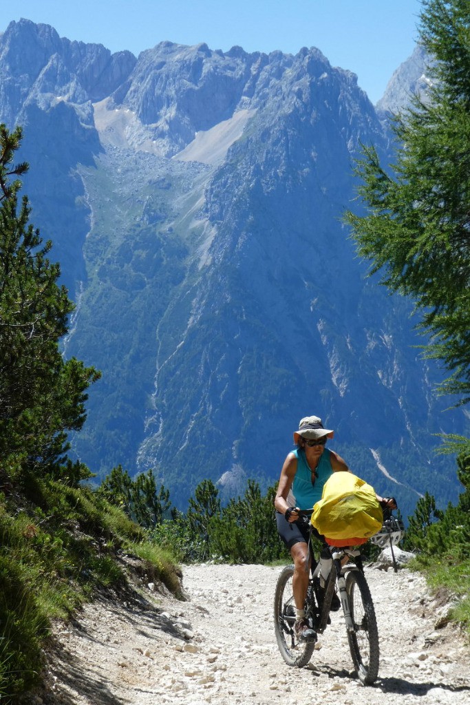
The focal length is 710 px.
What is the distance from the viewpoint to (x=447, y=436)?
9.20 meters

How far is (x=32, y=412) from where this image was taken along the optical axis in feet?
27.1

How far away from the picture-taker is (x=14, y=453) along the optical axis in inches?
283

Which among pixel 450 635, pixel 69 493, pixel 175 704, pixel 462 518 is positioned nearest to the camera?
pixel 175 704

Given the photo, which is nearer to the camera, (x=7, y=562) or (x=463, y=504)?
(x=7, y=562)

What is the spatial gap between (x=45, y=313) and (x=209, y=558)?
15.8 metres

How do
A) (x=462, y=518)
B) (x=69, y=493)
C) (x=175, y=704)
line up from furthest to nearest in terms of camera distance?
(x=462, y=518) > (x=69, y=493) > (x=175, y=704)

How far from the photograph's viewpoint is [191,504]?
27281 mm

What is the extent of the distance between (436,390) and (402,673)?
4897mm

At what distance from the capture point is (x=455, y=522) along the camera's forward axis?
1216 cm

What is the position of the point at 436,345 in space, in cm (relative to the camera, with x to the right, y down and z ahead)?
(291, -10, 1019)

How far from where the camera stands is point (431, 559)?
472 inches

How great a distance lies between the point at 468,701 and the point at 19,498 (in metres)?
5.43

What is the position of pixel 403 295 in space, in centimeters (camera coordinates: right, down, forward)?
(286, -97, 1196)

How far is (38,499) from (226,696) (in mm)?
4272

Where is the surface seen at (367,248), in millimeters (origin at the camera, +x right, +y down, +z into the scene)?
(2065, -1630, 11039)

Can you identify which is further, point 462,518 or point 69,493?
point 462,518

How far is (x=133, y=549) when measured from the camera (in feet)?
36.1

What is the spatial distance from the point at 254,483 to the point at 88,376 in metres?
20.0

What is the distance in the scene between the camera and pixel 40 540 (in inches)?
279

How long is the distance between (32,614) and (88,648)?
1.39m

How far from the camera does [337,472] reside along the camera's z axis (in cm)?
595

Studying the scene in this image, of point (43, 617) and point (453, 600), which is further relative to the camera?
point (453, 600)
